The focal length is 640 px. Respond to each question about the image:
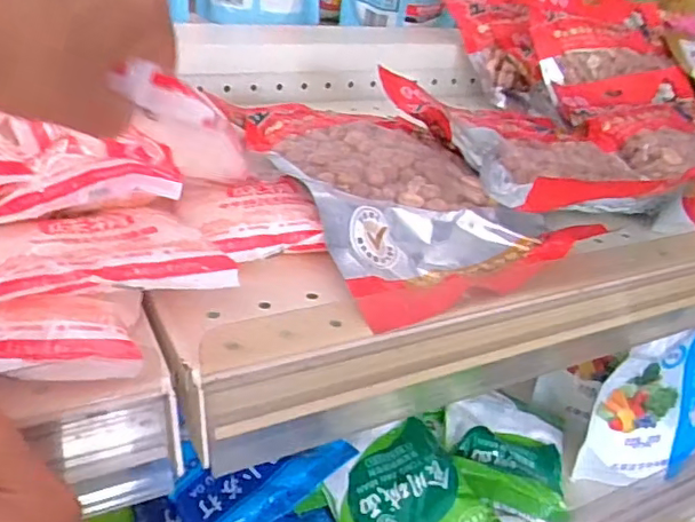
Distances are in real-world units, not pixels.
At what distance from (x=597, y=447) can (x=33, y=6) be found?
516 mm

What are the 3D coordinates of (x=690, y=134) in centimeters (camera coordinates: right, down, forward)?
(26.3, -9.7, 49.4)

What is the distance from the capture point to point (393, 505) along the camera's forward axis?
48.2 cm

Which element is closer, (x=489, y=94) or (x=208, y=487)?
(x=208, y=487)

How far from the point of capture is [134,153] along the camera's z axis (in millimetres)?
334

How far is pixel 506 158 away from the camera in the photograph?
1.254 ft

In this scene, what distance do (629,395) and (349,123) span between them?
0.326 meters

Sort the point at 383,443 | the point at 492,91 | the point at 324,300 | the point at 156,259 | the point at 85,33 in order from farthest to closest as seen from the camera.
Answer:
the point at 492,91 > the point at 383,443 > the point at 324,300 > the point at 156,259 > the point at 85,33

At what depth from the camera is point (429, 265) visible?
35.3 cm

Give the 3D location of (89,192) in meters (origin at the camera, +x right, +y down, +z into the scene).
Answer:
(-0.130, -0.034, 0.323)

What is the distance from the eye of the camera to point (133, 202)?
1.147ft

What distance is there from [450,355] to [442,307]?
0.026m

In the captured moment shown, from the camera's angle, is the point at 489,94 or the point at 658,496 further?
the point at 489,94

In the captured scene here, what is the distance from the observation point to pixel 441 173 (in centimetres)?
40.8

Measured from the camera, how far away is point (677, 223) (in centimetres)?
41.1

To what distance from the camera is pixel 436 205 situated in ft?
1.254

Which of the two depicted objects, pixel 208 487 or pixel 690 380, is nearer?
pixel 208 487

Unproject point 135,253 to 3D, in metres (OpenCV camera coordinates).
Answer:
(-0.087, -0.003, 0.265)

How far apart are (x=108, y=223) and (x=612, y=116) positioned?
0.389 meters

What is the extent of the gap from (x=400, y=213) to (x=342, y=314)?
0.098 metres

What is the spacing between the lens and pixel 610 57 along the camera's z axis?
58.0 centimetres

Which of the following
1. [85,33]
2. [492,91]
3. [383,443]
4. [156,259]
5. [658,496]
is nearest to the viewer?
[85,33]

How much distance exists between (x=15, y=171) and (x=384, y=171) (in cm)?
19.9
